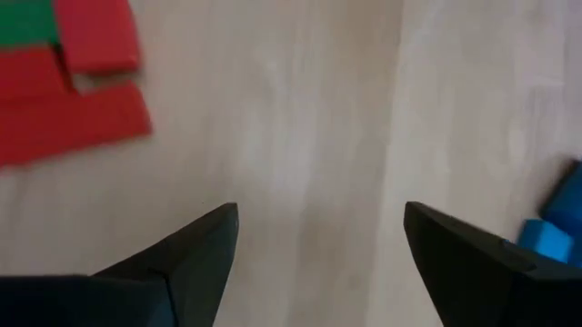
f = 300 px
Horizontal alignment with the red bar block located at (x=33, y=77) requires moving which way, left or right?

The red bar block located at (x=33, y=77)? left.

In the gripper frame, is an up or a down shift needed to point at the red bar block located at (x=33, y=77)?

Move the gripper up.

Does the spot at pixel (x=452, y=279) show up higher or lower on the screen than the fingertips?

The spot at pixel (x=452, y=279) is lower in the photo.

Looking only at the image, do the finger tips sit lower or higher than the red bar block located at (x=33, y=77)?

In the image, the finger tips appear lower than the red bar block located at (x=33, y=77).

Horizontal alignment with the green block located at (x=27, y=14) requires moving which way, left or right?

The green block located at (x=27, y=14)? left.

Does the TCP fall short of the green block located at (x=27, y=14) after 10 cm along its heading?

No.

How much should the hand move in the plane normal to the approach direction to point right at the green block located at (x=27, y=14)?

Go 132 mm left and 73 mm up.

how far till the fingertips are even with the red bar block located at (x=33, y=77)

About 41 mm, forward only.

